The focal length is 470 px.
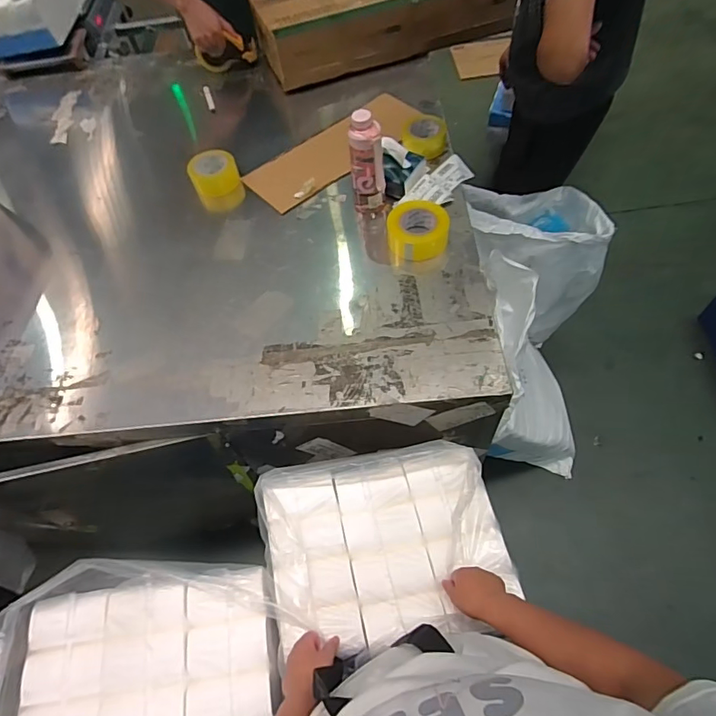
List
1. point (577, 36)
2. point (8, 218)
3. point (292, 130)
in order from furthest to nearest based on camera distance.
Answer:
point (292, 130) → point (8, 218) → point (577, 36)

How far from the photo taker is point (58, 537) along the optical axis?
1.345 metres

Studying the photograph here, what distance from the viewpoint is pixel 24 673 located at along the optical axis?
696 mm

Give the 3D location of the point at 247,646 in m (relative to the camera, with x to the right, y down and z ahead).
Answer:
(-0.170, 0.446, 0.699)

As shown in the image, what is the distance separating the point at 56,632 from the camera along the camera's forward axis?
72.7cm

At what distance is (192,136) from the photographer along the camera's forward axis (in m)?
1.424

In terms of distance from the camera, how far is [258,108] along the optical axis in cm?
154.4

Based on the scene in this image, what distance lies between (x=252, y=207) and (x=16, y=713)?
3.455ft

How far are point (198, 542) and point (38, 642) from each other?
0.645 meters

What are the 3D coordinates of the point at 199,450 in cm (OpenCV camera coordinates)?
(-45.5, 26.9, 134.8)

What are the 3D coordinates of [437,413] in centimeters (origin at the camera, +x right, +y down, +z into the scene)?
(15.6, 11.1, 91.4)

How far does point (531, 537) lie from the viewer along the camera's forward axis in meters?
1.537

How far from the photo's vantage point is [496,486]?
153.8cm

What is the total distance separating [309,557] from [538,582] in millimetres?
1107

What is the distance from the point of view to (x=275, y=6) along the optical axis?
141.0cm

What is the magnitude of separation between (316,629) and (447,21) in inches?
63.48

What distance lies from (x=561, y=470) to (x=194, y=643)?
1195 mm

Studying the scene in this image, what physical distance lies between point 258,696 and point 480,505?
0.447 m

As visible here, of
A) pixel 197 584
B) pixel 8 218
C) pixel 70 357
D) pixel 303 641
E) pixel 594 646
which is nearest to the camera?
pixel 594 646

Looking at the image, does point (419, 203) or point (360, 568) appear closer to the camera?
point (360, 568)

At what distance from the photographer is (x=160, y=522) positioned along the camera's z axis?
53.21 inches

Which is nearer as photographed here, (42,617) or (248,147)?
(42,617)

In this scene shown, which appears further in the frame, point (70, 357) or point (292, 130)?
point (292, 130)
